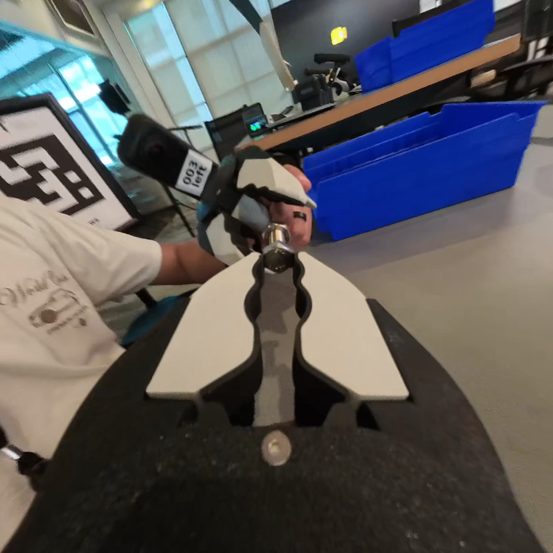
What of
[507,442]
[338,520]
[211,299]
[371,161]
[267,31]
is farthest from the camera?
[267,31]

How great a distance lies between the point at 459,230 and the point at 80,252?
537 millimetres

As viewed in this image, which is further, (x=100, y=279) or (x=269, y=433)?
(x=100, y=279)

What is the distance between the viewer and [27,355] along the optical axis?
0.294 meters

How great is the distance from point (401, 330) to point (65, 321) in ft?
1.396

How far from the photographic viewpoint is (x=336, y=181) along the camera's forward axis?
33.8 centimetres

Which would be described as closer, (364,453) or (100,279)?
(364,453)

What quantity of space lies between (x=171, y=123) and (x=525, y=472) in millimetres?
5491

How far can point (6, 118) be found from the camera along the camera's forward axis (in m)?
0.481

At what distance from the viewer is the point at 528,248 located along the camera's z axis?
258 mm

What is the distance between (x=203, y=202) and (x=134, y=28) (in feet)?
18.122

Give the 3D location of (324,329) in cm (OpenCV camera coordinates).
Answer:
(1.6, 1.7, 8.1)

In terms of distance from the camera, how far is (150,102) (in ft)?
13.804

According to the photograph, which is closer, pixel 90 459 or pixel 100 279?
pixel 90 459

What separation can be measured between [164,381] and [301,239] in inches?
8.78

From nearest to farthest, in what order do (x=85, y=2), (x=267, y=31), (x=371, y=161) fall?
(x=371, y=161) → (x=267, y=31) → (x=85, y=2)

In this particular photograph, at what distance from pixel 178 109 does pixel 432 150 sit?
5.287 m

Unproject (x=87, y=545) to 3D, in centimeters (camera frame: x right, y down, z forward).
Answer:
(-2.9, 4.1, 3.9)

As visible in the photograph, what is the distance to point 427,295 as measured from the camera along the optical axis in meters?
0.256

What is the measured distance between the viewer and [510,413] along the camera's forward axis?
0.158 m

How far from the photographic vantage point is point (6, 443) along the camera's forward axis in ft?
0.786

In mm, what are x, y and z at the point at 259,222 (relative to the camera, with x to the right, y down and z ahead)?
(-17, -55, 249)

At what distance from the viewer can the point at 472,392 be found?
0.175 m
